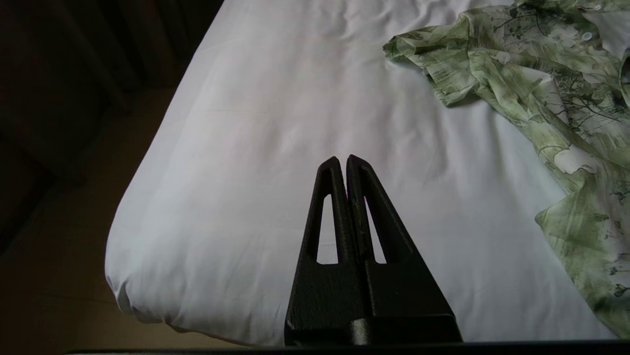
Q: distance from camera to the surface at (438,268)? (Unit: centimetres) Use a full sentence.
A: The range from the camera to the surface at (438,268) is 28.0 centimeters.
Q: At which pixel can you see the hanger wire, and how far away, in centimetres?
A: No hanger wire in view, so I can't say.
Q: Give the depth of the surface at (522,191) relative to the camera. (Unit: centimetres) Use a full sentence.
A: The surface at (522,191) has a depth from the camera of 33.1 centimeters.
